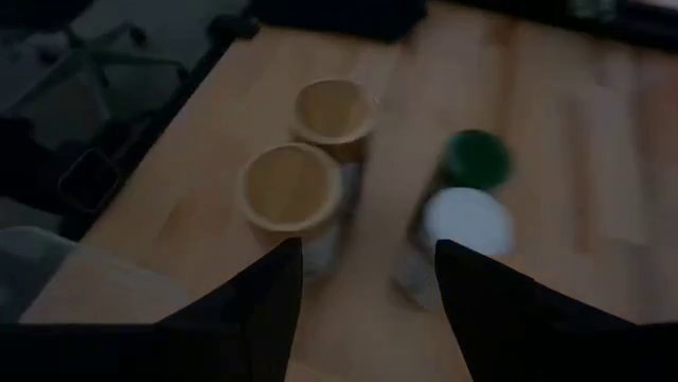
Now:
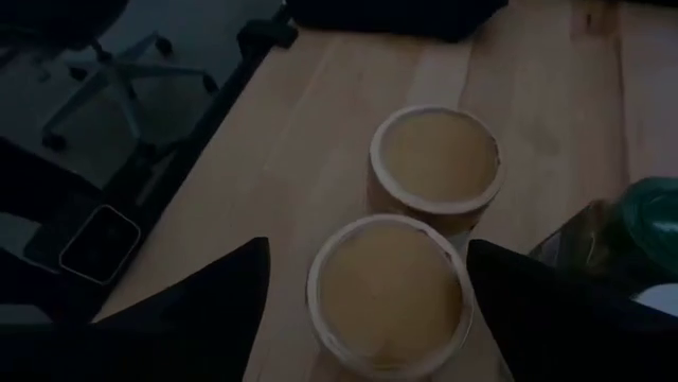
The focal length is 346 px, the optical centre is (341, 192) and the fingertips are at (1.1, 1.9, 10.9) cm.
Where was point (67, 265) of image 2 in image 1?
[63, 192]
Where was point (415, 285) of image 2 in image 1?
[303, 181]
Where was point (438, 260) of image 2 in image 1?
[319, 168]
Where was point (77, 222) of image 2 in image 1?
[73, 159]
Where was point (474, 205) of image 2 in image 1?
[349, 139]
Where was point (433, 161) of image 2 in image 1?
[330, 113]
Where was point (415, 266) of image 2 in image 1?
[305, 171]
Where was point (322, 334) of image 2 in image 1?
[246, 211]
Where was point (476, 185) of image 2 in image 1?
[352, 126]
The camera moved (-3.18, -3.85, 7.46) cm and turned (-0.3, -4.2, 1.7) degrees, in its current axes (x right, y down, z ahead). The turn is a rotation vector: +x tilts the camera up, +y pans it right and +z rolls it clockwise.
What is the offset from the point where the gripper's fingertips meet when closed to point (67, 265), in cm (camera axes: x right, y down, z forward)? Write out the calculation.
Same point in image 1: (63, 192)
Lens distortion: small
With the camera's turn undone = (63, 192) rotated by (0.3, 4.2, -1.7) degrees = (103, 198)
Parallax in y = 198 - 265 = -67 px
Pixels from centre = 198 - 192 = 6 px
Depth = (focal length · move down - pixels from centre · move ahead) / parallax = (346 · (-3.85) - 6 · 7.46) / (-67) = (-1332.1 - 44.76) / (-67) = -1376.86 / (-67) = 20.6 cm
Right of the camera ≈ -16.6 cm
Down from the camera ≈ 4.4 cm
Offset = (right, down, depth) - fingertips = (-16.6, 4.4, 20.6) - (1.1, 1.9, 10.9) = (-17.7, 2.5, 9.7) cm
Would the fingertips close on that exact spot? no
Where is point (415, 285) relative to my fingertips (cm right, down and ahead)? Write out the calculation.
Same point in image 1: (303, 181)
Lens distortion: small
With the camera's turn undone = (303, 181) rotated by (0.3, 4.2, -1.7) degrees = (328, 180)
Parallax in y = 180 - 285 = -105 px
Pixels from centre = 180 - 192 = -12 px
Depth = (focal length · move down - pixels from centre · move ahead) / parallax = (346 · (-3.85) - (-12) · 7.46) / (-105) = (-1332.1 - (-89.52)) / (-105) = -1242.58 / (-105) = 11.8 cm
Right of the camera = (x - centre x) · depth / focal length = (415 - 341) · 11.8 / 346 = 2.5 cm
Down from the camera = (y - centre y) · depth / focal length = (285 - 192) · 11.8 / 346 = 3.2 cm
Offset = (right, down, depth) - fingertips = (2.5, 3.2, 11.8) - (1.1, 1.9, 10.9) = (1.4, 1.3, 0.9) cm
Would the fingertips close on that exact spot? maybe
